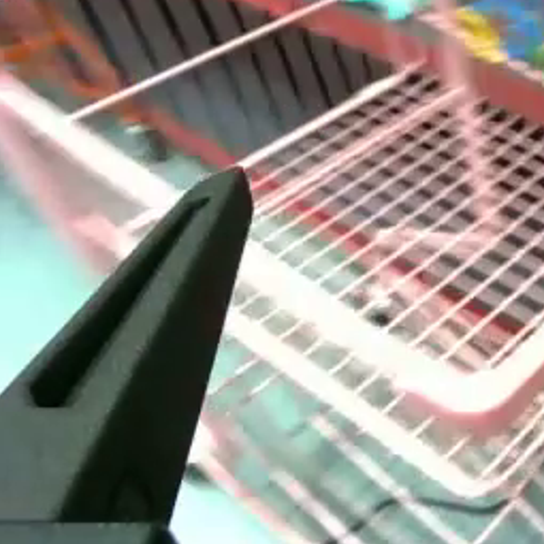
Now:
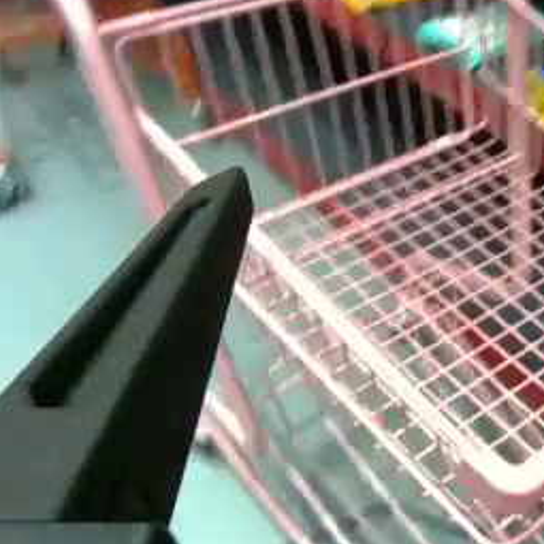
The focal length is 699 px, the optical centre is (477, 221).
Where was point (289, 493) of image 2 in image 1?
[288, 504]
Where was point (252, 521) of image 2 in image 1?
[258, 541]
